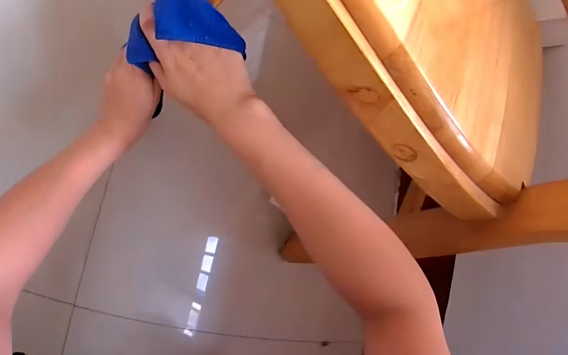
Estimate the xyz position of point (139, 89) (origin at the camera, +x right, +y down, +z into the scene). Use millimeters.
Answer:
(-153, -93, 392)

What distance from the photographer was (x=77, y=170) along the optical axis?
33.0cm

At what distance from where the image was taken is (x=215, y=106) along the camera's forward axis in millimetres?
346

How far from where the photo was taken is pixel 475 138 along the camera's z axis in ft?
1.074

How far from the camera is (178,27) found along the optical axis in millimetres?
309

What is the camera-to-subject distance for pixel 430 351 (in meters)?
0.277

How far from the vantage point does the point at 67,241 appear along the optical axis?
508 millimetres

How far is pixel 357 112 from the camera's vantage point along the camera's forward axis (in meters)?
0.330

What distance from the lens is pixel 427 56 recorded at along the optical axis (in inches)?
11.70

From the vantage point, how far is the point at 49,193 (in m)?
0.291
